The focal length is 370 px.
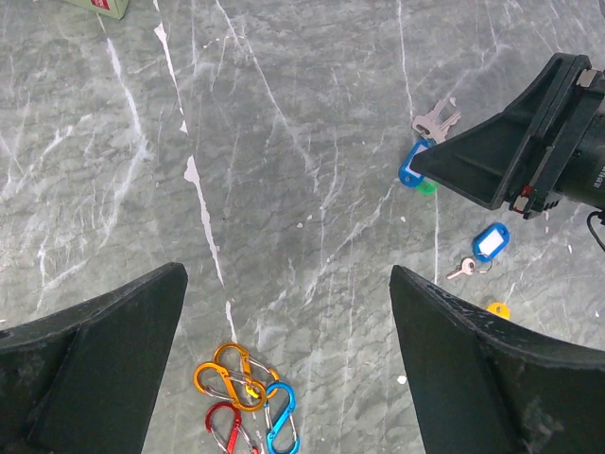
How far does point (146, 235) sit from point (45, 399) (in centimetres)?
20.2

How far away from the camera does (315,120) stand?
0.32 metres

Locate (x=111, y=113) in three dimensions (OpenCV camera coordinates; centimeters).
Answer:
(-14.1, -8.6, 27.3)

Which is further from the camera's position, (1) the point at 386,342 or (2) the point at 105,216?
(1) the point at 386,342

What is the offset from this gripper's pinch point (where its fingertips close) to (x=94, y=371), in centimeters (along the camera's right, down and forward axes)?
(-5.0, 1.5, -6.3)

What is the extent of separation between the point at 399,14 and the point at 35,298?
40.0cm

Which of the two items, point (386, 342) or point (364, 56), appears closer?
point (386, 342)

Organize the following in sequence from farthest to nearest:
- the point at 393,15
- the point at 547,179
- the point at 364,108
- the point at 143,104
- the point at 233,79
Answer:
the point at 393,15 → the point at 364,108 → the point at 233,79 → the point at 143,104 → the point at 547,179

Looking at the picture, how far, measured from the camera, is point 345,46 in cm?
34.5

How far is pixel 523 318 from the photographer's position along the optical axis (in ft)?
1.10

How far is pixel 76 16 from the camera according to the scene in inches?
11.07

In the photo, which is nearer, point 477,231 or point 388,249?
point 388,249

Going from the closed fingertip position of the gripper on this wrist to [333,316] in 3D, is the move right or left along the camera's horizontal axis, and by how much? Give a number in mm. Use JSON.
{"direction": "right", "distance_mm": 23}

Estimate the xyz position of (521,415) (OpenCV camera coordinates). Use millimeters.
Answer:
(36, 31, 60)

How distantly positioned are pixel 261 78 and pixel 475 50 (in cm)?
24.0

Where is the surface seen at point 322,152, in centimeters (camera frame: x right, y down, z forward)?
(1.8, -6.5, 31.4)

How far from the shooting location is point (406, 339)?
126 mm

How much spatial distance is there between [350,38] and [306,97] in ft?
0.27

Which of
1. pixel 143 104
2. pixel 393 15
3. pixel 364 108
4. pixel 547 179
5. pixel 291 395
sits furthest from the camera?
pixel 393 15

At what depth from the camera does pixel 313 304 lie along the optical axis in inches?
11.17

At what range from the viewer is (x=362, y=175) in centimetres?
32.0

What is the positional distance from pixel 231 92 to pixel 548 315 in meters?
0.35

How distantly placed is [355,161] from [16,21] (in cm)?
27.7

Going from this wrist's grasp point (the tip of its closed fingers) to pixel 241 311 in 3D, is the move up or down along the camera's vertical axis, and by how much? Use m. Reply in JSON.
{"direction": "down", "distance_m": 0.041}

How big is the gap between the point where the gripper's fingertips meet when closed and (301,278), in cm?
13.7

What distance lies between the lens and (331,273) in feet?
0.96

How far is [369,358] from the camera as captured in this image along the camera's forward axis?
286 mm
